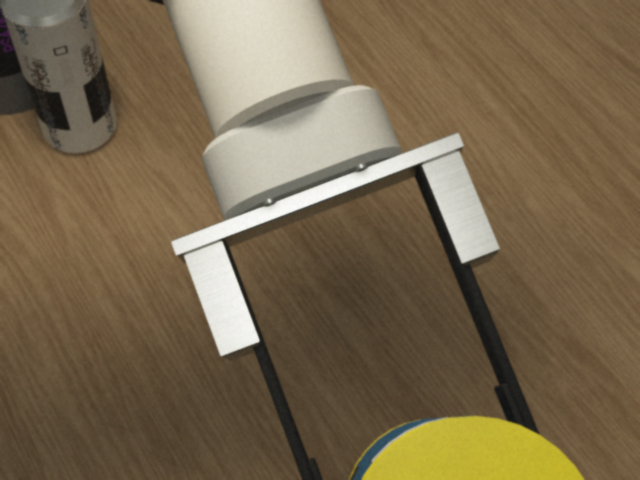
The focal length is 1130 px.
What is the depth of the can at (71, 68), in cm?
73.5
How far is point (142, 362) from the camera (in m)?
0.708
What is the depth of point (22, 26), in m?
0.688
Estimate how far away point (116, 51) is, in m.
0.849
